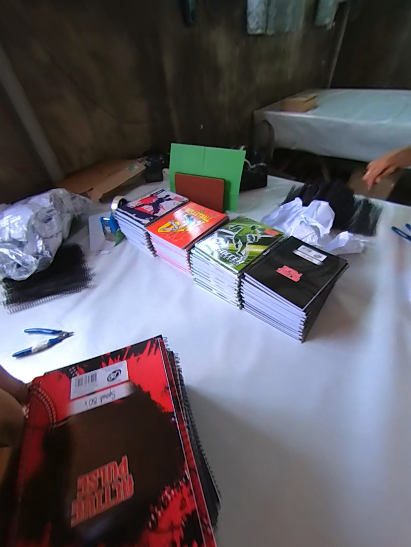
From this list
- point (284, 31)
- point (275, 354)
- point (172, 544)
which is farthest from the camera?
point (284, 31)

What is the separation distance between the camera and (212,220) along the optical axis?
0.684 metres

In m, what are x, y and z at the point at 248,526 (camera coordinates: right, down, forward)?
(0.065, 0.386, 0.354)

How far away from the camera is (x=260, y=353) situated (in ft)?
1.682

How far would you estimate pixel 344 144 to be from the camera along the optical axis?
1.850 m

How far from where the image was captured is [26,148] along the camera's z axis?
0.994m

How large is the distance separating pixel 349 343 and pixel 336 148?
6.426 ft

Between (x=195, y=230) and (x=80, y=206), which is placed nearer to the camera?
(x=195, y=230)

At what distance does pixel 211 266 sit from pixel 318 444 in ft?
1.326

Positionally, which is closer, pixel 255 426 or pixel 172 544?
pixel 172 544

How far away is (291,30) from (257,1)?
647mm

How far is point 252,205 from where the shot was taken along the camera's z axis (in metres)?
0.963

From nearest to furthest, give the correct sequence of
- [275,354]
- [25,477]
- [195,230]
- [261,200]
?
1. [25,477]
2. [275,354]
3. [195,230]
4. [261,200]

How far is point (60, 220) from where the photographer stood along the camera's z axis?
0.700m

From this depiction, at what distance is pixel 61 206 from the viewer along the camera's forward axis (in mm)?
758

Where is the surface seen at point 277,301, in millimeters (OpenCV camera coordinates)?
(152, 60, 498)

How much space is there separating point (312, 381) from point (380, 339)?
18.9 cm

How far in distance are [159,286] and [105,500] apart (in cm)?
48.9

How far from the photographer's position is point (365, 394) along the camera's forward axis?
44.3 cm

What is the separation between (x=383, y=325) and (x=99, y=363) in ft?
1.957

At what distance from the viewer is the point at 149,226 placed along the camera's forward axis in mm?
669

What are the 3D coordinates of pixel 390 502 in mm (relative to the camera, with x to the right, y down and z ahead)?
(262, 326, 336)

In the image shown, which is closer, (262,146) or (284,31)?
(262,146)
